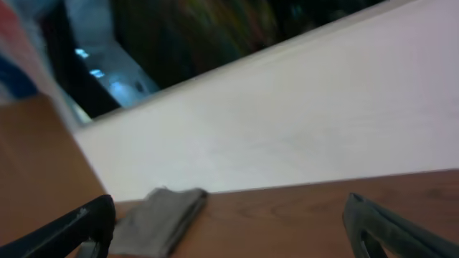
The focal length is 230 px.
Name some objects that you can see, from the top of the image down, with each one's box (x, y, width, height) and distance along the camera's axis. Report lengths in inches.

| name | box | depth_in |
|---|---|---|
| brown cardboard box | [0, 95, 105, 151] | 34.0 |
| gray cloth | [109, 188, 98, 70] | 26.1 |

